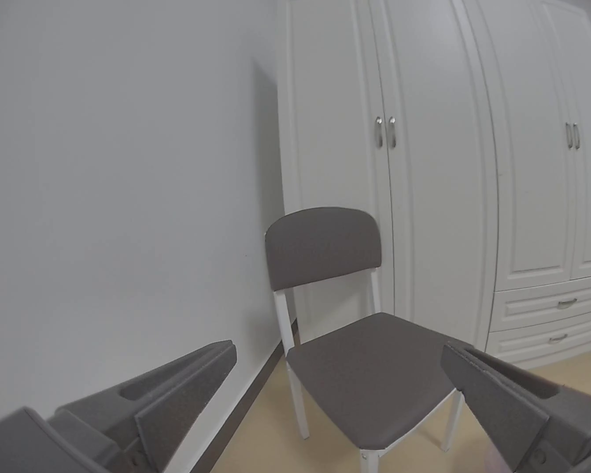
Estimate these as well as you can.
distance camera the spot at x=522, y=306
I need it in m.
0.605
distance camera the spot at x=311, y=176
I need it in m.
0.818
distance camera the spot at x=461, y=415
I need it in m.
0.578
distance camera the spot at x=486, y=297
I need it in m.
0.660
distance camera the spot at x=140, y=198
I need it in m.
0.534
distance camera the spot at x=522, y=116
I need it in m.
0.507
